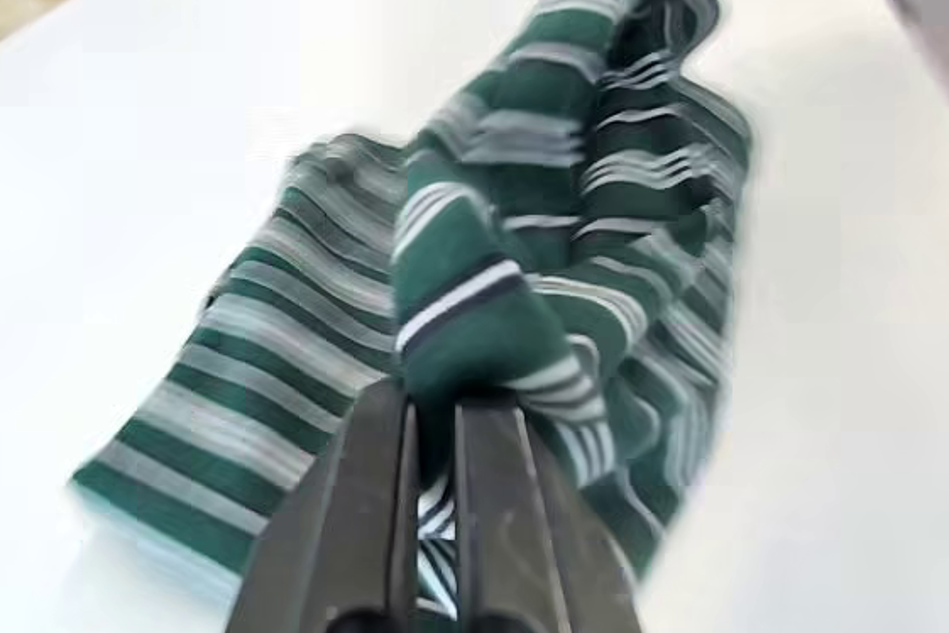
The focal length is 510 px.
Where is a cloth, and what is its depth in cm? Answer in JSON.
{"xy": [371, 280], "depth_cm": 20.2}
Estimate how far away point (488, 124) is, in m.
0.137
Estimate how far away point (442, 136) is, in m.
0.138
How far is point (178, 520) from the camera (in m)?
0.136
